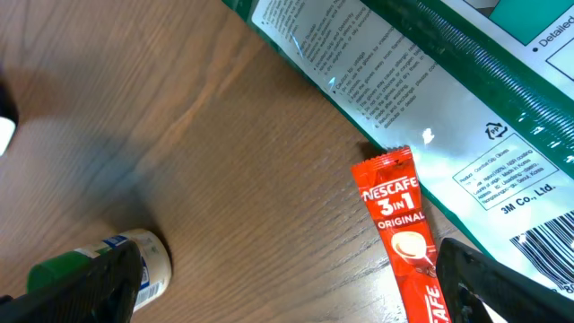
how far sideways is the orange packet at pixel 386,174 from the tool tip Taken left-right from the claw, the orange packet at pixel 386,174 is located 5.5 centimeters right.
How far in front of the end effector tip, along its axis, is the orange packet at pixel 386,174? Along the tool axis, the orange packet at pixel 386,174 sits beyond the tool tip by 7.0 centimeters.
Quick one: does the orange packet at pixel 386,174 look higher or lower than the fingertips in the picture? In the picture, the orange packet at pixel 386,174 appears higher than the fingertips.
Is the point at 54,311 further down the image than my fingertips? Yes.
